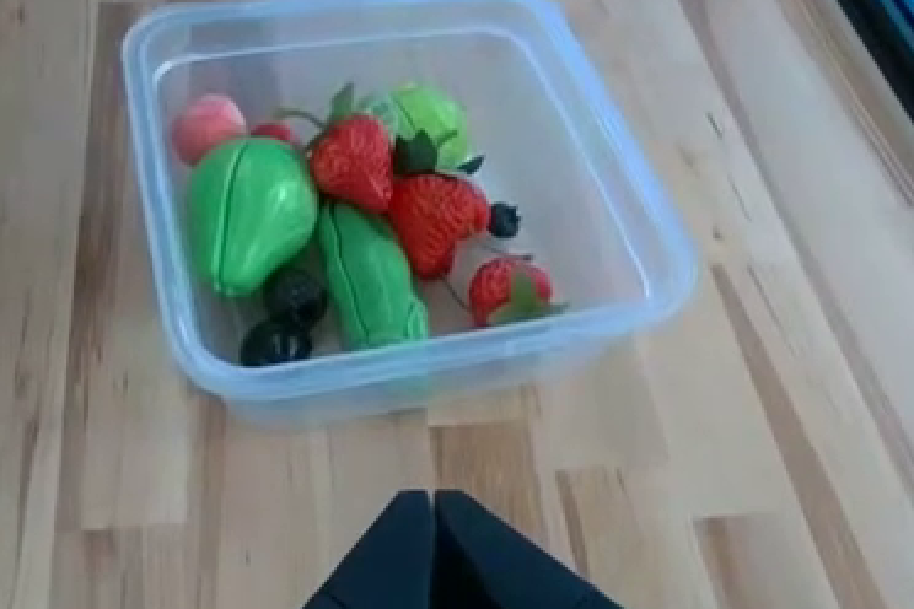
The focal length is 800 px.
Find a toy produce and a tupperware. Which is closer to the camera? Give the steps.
Toy produce: at (254, 190), depth ≈ 29.1 cm
Tupperware: at (472, 38), depth ≈ 33.5 cm
Comparison: 29.1 < 33.5
Closer: toy produce
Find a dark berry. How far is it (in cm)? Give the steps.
Pixel: (291, 337)
Opposite edges: (244, 342), (310, 342)
Size in the image = 310 - 244 = 66 px
Physical size ≈ 2.5 cm
Depth = focal length × physical size / size in the image = 800 × 2.5 / 66 = 30.3 cm
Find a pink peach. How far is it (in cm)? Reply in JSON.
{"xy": [210, 124], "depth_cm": 31.0}
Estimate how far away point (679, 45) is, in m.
0.42
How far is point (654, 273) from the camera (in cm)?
26.4
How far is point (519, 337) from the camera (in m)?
0.25
